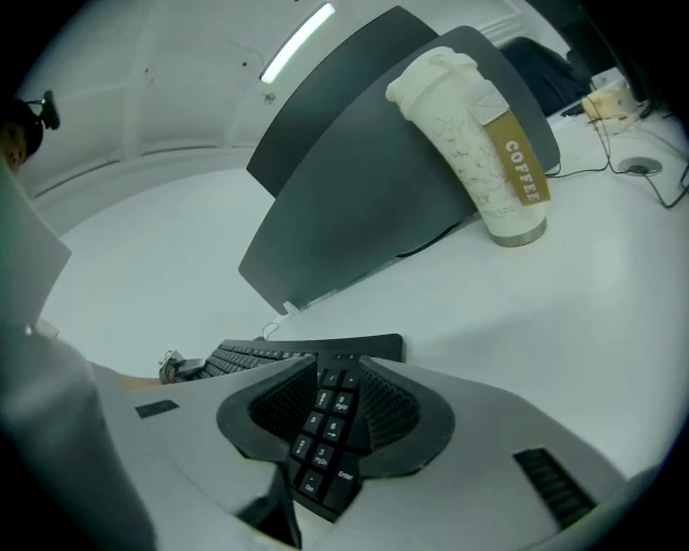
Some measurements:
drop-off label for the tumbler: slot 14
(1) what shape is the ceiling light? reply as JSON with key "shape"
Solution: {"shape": "long thin rectangle"}
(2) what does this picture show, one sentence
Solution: A gripper's view of a white desk with a black keyboard, a white coffee tumbler and a dark grey panel behind it.
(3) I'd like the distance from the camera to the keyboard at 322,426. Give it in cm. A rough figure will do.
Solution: 10 centimetres
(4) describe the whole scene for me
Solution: A wide fisheye view looks over a white desk, with the gripper's pale fingers and black pads in the foreground above a black keyboard. A dark grey panel stands tilted in the frame behind a white tumbler with a brown COFFEE label. Cables and some clutter sit at the far right, and a bright light is on overhead.
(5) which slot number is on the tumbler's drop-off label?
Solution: The tumbler's drop-off label says slot 14.
